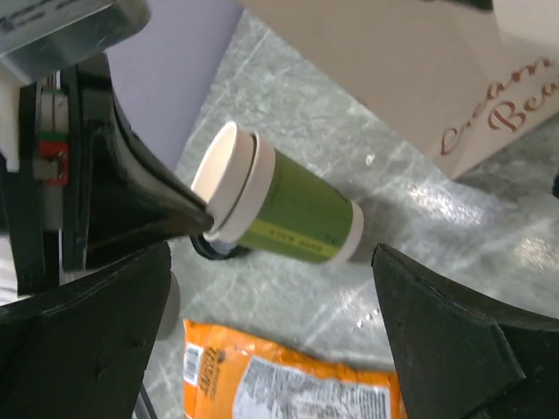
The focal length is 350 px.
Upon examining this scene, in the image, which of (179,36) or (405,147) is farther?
(179,36)

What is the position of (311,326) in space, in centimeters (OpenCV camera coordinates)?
(3.1, 11.2, 33.4)

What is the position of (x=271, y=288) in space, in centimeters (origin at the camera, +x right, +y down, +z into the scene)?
(-0.9, 8.5, 37.9)

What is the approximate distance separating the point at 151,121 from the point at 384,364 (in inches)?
18.43

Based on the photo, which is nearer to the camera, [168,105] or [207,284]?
[207,284]

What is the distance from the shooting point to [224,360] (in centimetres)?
36.0

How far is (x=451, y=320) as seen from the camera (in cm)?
7.9

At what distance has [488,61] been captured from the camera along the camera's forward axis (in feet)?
0.553

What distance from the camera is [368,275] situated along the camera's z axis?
0.303 meters

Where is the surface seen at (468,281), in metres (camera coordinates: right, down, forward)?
(0.136, 0.051, 0.248)

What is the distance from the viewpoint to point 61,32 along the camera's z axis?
0.087m

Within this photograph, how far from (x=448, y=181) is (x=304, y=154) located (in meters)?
0.157

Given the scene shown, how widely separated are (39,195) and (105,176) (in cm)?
3.1

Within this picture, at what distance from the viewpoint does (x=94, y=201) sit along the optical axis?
0.525 ft

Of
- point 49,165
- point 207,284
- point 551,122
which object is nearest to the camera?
point 49,165

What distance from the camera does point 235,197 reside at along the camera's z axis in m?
0.228

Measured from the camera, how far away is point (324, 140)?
0.365m

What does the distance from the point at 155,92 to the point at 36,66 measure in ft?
1.556

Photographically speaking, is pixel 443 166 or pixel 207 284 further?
pixel 207 284

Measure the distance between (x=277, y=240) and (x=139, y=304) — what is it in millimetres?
146

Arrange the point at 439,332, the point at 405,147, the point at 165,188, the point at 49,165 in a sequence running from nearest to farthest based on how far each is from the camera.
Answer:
the point at 439,332, the point at 49,165, the point at 165,188, the point at 405,147

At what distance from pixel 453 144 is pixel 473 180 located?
50mm

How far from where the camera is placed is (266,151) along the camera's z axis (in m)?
0.242
